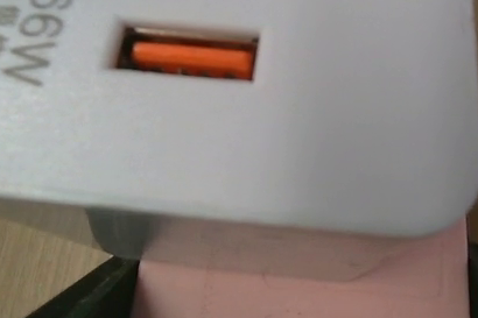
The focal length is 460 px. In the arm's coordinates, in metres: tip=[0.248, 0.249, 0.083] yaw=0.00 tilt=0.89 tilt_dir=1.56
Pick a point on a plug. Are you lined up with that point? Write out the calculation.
Plug: pixel (194, 68)
Spot straight below the gripper: (301, 272)
Error right in the picture ≈ -0.010 m
Error up in the picture ≈ 0.011 m
Picture right, in the arm's axes = (cos(yaw), sin(yaw)) = (cos(0.00), sin(0.00)) = (1.000, 0.000)
Picture up, in the arm's axes = (-sin(yaw), cos(yaw)) = (0.000, 1.000)
Move = error right × picture right + error up × picture up = -0.010 × (1.000, 0.000) + 0.011 × (0.000, 1.000) = (-0.010, 0.011) m
New position = tip + move = (0.248, 0.249) + (-0.010, 0.011) = (0.238, 0.260) m
Length of the move = √((-0.010)² + 0.011²) = 0.015 m
Lined up (within 0.02 m)? 0.015 < 0.02, so yes
